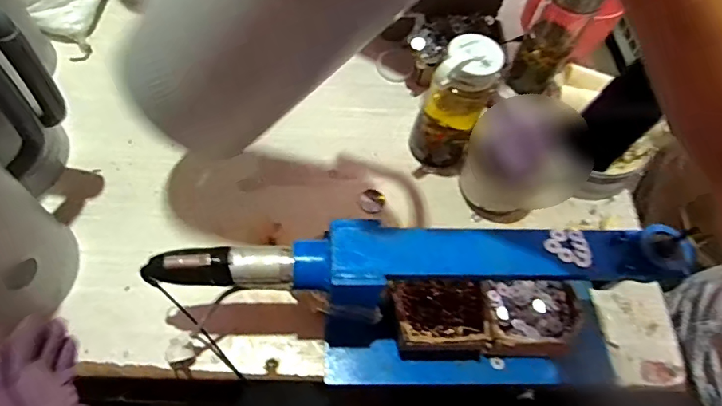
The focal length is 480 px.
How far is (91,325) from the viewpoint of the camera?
56.4cm

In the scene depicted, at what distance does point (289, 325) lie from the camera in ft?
1.99

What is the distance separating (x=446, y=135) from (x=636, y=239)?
0.973ft

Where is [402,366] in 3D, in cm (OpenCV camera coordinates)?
(5.0, 19.8, 58.3)

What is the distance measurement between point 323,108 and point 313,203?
169mm

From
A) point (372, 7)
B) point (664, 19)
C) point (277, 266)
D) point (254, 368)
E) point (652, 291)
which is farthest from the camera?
point (652, 291)

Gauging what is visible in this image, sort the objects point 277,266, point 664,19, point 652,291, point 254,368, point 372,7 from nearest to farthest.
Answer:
1. point 664,19
2. point 372,7
3. point 277,266
4. point 254,368
5. point 652,291

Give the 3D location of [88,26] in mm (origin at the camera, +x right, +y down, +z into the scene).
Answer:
(-450, -290, 779)

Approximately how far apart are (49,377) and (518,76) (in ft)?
2.52

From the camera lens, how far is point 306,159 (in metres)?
0.72

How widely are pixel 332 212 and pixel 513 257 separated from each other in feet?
0.90

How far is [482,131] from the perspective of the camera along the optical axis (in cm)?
67.6

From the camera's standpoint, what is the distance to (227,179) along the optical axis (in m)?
0.66

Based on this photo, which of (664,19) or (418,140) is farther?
(418,140)

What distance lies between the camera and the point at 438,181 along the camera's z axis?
0.73m

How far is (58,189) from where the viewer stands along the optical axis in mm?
642

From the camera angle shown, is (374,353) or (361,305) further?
(374,353)

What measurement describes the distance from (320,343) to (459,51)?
39.2cm

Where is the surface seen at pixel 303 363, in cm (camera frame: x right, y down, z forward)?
(-6.9, 19.3, 57.1)

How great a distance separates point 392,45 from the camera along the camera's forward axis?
2.708 ft

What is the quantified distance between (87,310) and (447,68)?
0.53m

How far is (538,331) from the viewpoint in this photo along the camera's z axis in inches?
23.35

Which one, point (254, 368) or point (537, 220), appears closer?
point (254, 368)
